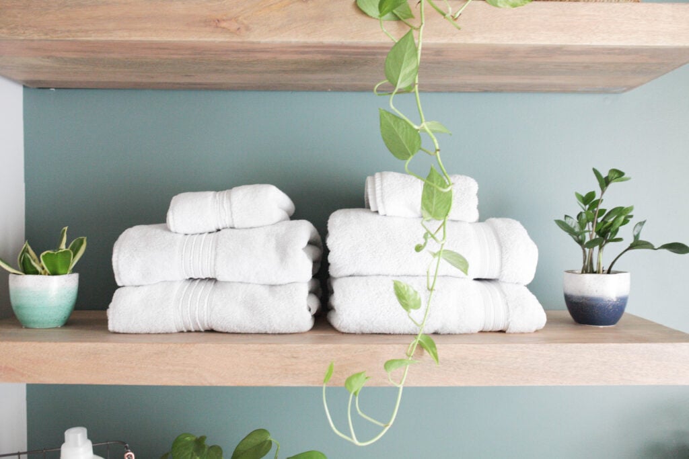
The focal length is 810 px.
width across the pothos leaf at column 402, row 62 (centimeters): 5
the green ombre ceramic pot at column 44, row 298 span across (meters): 0.10
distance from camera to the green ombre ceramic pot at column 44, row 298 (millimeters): 1256
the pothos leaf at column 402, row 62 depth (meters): 1.09
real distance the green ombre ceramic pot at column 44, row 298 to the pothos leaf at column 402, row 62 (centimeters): 66
